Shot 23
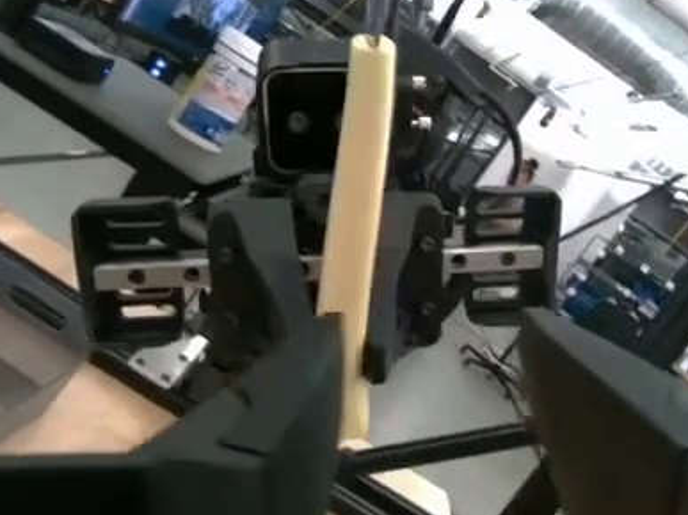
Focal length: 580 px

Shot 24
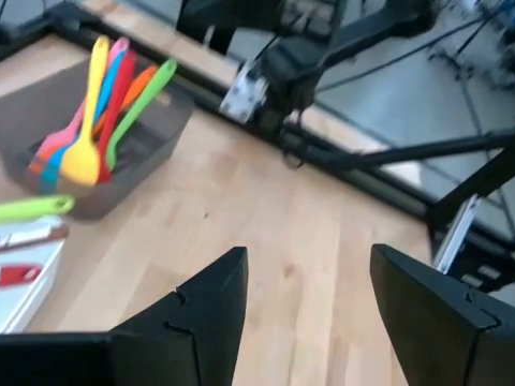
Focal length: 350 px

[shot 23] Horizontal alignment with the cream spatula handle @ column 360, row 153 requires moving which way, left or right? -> Hmm, left.
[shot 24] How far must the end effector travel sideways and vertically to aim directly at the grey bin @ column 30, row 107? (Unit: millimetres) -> I'd say 276 millimeters to the left and 19 millimeters up.
